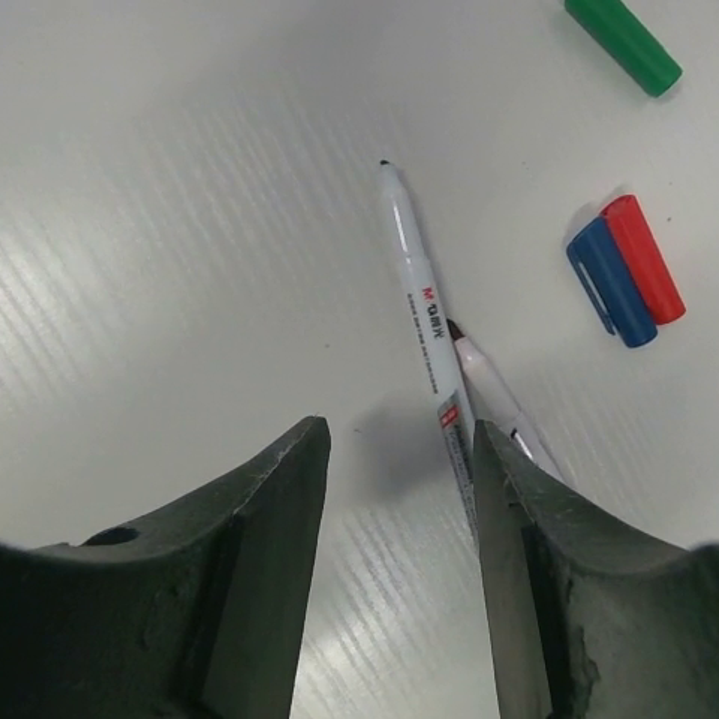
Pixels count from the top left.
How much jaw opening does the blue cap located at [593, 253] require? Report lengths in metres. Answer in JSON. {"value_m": 0.014}
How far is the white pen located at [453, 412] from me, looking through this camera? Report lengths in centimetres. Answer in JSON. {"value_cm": 18.1}
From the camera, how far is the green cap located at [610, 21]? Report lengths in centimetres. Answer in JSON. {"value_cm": 17.3}
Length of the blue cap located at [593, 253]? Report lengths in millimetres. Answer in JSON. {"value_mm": 40}
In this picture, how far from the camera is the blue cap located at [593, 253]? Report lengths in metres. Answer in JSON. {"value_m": 0.178}
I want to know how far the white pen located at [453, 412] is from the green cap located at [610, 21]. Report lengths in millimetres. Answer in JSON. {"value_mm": 126}
